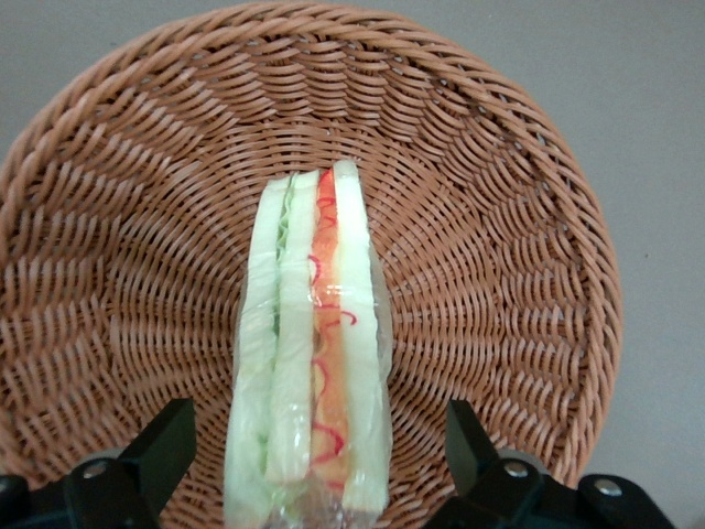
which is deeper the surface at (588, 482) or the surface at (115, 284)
surface at (115, 284)
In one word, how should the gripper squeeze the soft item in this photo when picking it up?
Gently
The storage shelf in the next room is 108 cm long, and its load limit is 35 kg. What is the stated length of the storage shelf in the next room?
108 cm
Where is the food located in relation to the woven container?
The sandwich is in the basket.
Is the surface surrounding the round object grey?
Yes, the surrounding surface is grey.
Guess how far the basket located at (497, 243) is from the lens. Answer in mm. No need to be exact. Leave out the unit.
230
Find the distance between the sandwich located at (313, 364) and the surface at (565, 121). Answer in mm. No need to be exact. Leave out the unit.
205
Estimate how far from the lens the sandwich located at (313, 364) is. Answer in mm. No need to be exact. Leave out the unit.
133
